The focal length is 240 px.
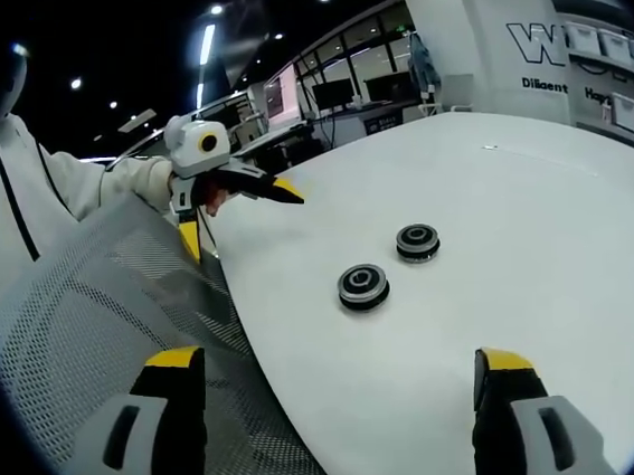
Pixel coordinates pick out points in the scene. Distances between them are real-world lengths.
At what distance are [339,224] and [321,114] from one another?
2.72 m

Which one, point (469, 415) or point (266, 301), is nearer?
point (469, 415)

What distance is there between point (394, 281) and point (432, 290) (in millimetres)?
37

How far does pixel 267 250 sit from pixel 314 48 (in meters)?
5.14

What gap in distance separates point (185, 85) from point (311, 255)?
513.7 centimetres

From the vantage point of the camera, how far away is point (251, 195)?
0.32m

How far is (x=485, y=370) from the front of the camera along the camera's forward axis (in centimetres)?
7.1

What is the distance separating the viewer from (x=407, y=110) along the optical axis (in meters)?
2.07

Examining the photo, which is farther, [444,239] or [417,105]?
[417,105]

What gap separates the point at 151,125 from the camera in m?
3.81

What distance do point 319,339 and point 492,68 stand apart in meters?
2.50

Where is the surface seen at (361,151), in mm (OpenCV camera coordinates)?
(123, -243, 628)

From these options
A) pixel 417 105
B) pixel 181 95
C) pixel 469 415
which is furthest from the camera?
pixel 181 95

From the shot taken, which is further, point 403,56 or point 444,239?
point 403,56

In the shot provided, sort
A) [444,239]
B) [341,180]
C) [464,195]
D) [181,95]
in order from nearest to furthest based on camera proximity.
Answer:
[444,239] → [464,195] → [341,180] → [181,95]

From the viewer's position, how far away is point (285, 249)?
0.31m

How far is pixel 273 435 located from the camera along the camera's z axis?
0.12 meters

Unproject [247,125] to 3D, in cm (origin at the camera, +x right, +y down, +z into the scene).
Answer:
(-128.9, -203.7, 386.9)

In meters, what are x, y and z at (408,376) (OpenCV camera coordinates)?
(0.059, 0.091, 0.127)

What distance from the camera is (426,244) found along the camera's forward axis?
204 millimetres

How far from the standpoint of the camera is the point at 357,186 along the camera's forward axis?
0.42m

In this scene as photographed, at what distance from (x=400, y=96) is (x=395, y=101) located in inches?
3.97

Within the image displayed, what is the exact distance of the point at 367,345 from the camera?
0.16 metres
